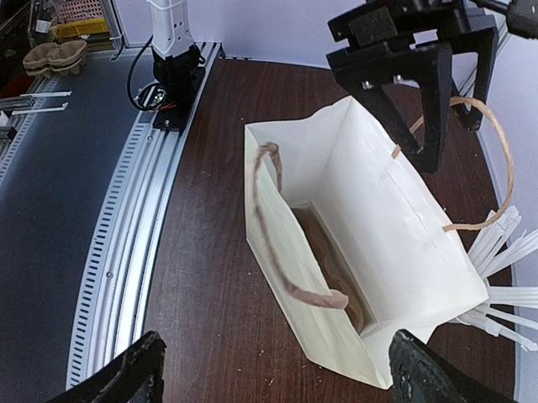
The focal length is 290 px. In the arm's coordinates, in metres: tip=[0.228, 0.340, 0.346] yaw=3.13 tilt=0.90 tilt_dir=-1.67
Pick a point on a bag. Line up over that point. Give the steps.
Bag: pixel (342, 170)
Spot straight below the gripper: (255, 340)
Gap right in the picture ≈ 0.092 m
Gap up in the picture ≈ 0.179 m
Picture right, in the arm's axes = (cos(yaw), sin(yaw)) = (cos(3.13), sin(3.13)) = (-1.000, 0.012)
Picture up, in the arm's axes = (-sin(yaw), cos(yaw)) = (-0.012, -1.000)
Move = gap right × picture right + gap up × picture up = 0.092 × (-1.000, 0.012) + 0.179 × (-0.012, -1.000) = (-0.094, -0.178) m
Target = tip + move = (0.228, 0.340) + (-0.094, -0.178) = (0.134, 0.162) m
Length of the move = √((-0.094)² + (-0.178)²) = 0.201 m
Lined up to begin with (within 0.02 m)? 0.201 ≥ 0.02, so no
